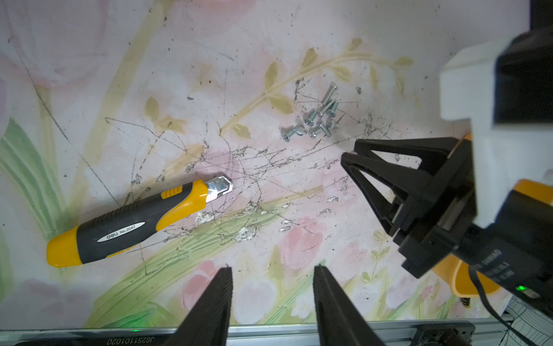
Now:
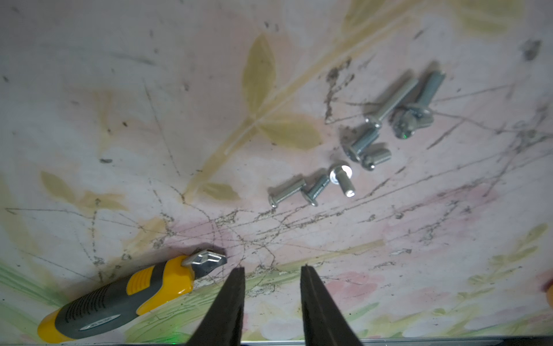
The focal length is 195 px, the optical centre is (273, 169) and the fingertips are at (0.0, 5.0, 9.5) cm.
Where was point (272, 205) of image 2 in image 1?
[266, 146]
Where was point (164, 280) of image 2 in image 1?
[193, 187]
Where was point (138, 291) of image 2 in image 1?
[171, 195]
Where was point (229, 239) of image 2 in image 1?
[236, 171]
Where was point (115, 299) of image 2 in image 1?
[149, 203]
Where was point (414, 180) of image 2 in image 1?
[331, 142]
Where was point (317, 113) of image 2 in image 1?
[291, 97]
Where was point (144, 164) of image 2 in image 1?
[209, 104]
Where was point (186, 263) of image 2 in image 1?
[207, 183]
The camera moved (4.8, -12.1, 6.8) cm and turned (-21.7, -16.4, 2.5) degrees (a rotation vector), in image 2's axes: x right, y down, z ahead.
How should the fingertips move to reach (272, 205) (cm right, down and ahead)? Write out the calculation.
In image 1: (266, 146)
Lens distortion: small
With the camera's turn undone = (266, 146) rotated by (21.7, 16.4, -2.5) degrees = (323, 60)
Parallax in y = 60 - 205 = -145 px
Pixels from centre = 60 - 169 = -109 px
Depth = (focal length * move down - pixels from centre * move ahead) / parallax = (195 * (-12.1) - (-109) * 6.8) / (-145) = (-2359.5 - (-741.2)) / (-145) = -1618.3 / (-145) = 11.2 cm
Right of the camera ≈ 0.0 cm
Down from the camera ≈ 1.9 cm
Offset = (right, down, depth) - fingertips = (0.0, 1.9, 11.2) - (0.0, 5.0, 9.5) = (0.0, -3.1, 1.7) cm
Is that point where the fingertips would close? no
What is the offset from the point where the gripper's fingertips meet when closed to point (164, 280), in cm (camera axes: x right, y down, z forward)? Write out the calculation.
In image 1: (193, 187)
Lens distortion: small
With the camera's turn undone = (193, 187) rotated by (21.7, 16.4, -2.5) degrees = (251, 115)
Parallax in y = 115 - 280 = -165 px
Pixels from centre = 115 - 169 = -54 px
Depth = (focal length * move down - pixels from centre * move ahead) / parallax = (195 * (-12.1) - (-54) * 6.8) / (-165) = (-2359.5 - (-367.2)) / (-165) = -1992.3 / (-165) = 12.1 cm
Right of the camera ≈ -6.7 cm
Down from the camera ≈ 6.5 cm
Offset = (right, down, depth) - fingertips = (-6.7, 6.5, 12.1) - (0.0, 5.0, 9.5) = (-6.7, 1.5, 2.6) cm
Is that point where the fingertips would close? no
